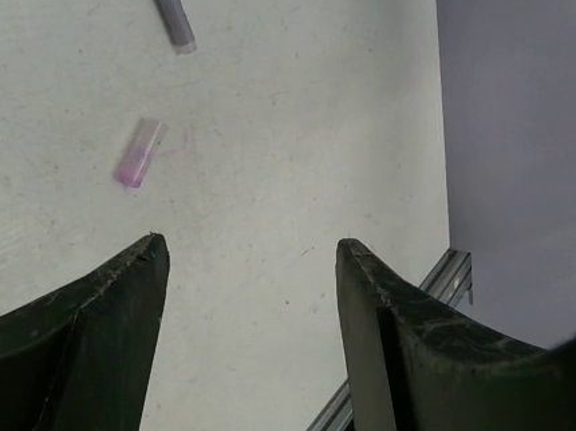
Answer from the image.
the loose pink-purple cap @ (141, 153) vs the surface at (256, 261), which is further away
the surface at (256, 261)
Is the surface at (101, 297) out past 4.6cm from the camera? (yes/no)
yes
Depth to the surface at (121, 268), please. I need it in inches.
4.5in
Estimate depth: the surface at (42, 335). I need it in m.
0.078m
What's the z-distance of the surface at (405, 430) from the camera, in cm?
7.2cm
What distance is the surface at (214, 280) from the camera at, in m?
0.351m
